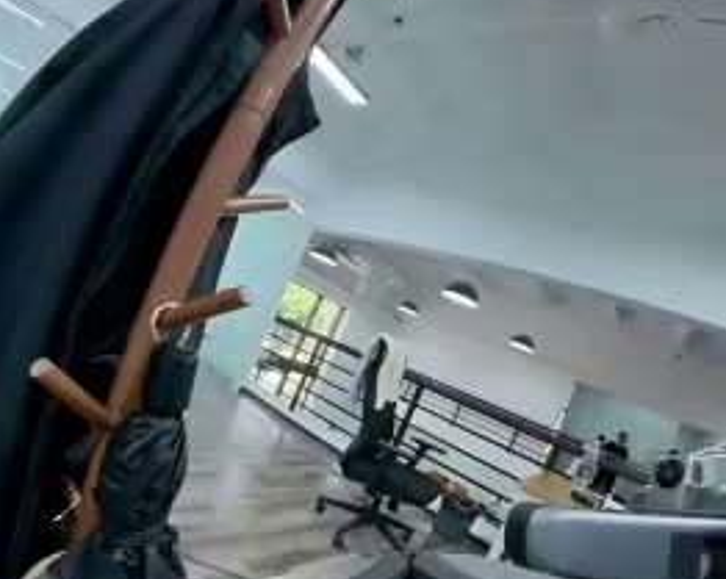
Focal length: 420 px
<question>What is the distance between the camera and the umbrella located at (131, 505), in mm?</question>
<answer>About 285 mm</answer>
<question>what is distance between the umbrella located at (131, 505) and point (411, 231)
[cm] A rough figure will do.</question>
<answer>About 429 cm</answer>
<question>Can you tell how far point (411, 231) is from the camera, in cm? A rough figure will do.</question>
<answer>About 444 cm</answer>
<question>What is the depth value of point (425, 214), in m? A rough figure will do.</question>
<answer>About 4.40 m</answer>
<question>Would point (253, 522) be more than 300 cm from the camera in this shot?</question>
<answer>No</answer>
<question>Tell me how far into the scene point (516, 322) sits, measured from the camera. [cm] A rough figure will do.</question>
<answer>About 483 cm</answer>
